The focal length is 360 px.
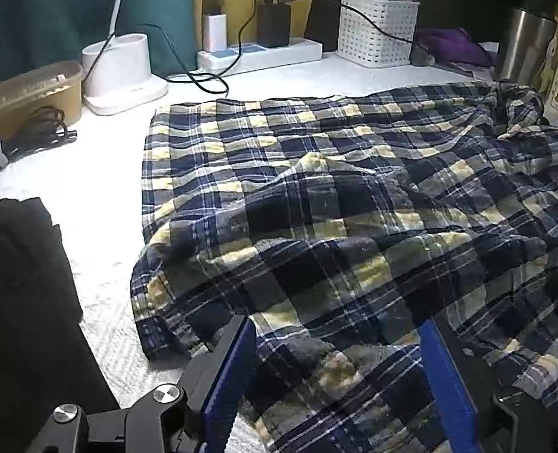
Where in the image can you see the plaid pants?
(390, 219)

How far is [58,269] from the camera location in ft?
0.657

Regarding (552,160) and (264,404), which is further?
(552,160)

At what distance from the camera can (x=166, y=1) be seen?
1.262ft

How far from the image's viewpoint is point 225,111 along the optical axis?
0.366 metres

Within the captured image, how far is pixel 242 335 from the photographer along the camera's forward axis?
10.7cm

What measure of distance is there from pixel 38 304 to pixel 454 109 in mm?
430

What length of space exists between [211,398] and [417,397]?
0.100 m

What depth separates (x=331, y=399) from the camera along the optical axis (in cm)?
14.3

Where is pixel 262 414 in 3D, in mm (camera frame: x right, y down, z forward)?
(-10, 82, 144)

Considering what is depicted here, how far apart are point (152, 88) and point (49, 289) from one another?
0.310 meters

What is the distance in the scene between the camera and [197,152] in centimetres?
30.5

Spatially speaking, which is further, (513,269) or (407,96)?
(407,96)

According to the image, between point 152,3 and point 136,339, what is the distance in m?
0.410

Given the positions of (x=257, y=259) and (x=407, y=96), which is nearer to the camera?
(x=257, y=259)

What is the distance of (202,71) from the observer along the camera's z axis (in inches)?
19.06

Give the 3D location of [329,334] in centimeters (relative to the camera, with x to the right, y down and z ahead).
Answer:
(2.3, 5.1, 16.4)

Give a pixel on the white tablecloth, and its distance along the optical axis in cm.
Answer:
(106, 172), 28.6 cm

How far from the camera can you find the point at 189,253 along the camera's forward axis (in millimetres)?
185
